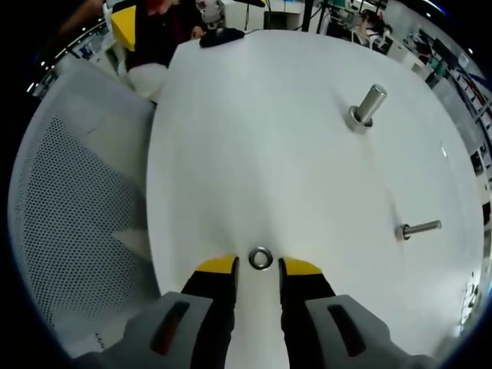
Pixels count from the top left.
Any idea how wide the small washer is? Reply in plain English.
Answer:
The physical width of the small washer comes out to 1.9 centimeters.
